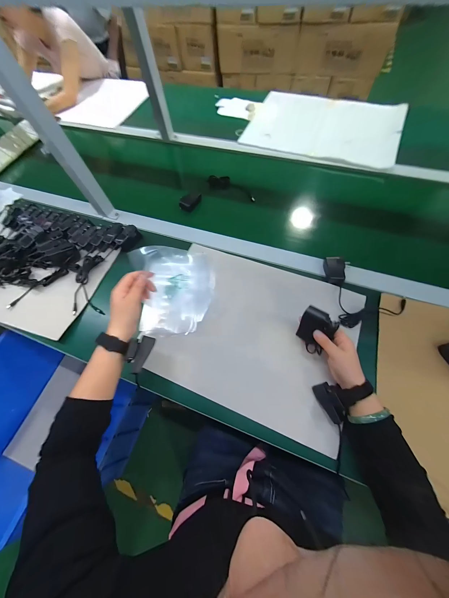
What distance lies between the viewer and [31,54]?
1.007 metres

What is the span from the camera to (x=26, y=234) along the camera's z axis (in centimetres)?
59.4

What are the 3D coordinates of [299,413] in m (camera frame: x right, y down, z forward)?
(0.149, 0.227, 0.424)

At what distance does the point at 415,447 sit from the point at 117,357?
654 mm

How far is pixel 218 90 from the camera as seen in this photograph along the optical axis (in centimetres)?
101.1

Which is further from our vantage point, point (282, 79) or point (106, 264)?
point (282, 79)

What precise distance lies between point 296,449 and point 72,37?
1772 millimetres

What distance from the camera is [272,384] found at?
439 mm

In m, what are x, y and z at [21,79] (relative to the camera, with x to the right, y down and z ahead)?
(-0.405, -0.439, 0.427)

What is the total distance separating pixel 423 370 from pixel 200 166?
4.146 feet

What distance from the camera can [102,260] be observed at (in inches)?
24.23

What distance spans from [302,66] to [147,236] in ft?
6.881

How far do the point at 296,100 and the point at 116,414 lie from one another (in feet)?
4.807

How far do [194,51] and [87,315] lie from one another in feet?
8.038

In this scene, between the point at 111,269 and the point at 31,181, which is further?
the point at 31,181

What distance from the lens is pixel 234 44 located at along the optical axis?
1672mm

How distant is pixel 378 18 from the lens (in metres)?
1.314

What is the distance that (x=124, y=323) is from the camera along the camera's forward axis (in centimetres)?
39.7

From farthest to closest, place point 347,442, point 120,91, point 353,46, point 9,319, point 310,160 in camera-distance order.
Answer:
point 353,46
point 120,91
point 310,160
point 9,319
point 347,442

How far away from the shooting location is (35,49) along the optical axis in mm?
977

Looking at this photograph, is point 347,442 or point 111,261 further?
point 111,261

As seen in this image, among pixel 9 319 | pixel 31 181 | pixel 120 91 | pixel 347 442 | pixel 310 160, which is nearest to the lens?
pixel 347 442

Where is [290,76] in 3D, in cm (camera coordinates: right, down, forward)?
(53.6, -181.9, 174.5)
